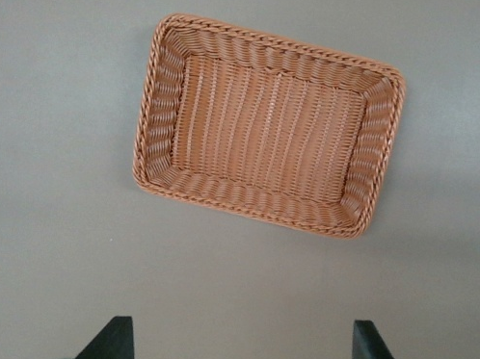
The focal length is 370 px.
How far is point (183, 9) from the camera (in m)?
0.54
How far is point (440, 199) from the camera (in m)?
0.59
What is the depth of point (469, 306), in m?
0.62
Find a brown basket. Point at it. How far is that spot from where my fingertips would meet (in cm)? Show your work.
Where the fingertips would meet: at (243, 340), depth ≈ 16.4 cm
Brown basket: at (265, 127), depth ≈ 56.6 cm
Forward = object depth − fingertip depth = 56.6 − 16.4 = 40.2 cm
Right of the fingertips ≈ 0.8 cm
Down from the fingertips ≈ -17.1 cm
Total distance = √(forward² + right² + down²) = √(40.2² + 0.8² + (-17.1)²) = 43.7 cm
